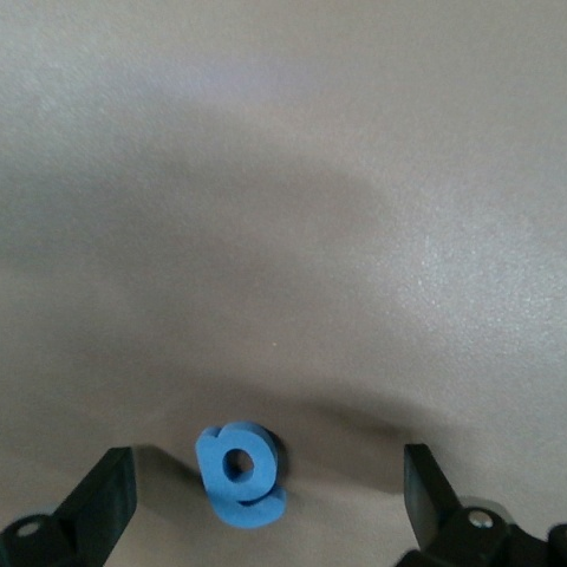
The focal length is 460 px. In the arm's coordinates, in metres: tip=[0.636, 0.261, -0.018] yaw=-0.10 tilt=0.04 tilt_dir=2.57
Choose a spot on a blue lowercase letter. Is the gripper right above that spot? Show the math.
Blue lowercase letter: pixel (238, 474)
Spot straight below the gripper: (270, 451)
Offset right in the image: about -0.009 m
Offset up in the image: about 0.000 m
Image right, in the arm's axes = (cos(yaw), sin(yaw)) = (cos(-0.10), sin(-0.10)) = (0.995, -0.100)
Image up, in the arm's axes = (-sin(yaw), cos(yaw)) = (0.100, 0.995)
Move = offset right * image right + offset up * image up = -0.009 * (0.995, -0.100) + 0.000 * (0.100, 0.995) = (-0.009, 0.001) m
New position = tip + move = (0.636, 0.261) + (-0.009, 0.001) = (0.627, 0.262) m
Distance to move = sqrt((-0.009)^2 + 0.001^2) = 0.009 m
Lined up (within 0.02 m)? 0.009 < 0.02, so yes
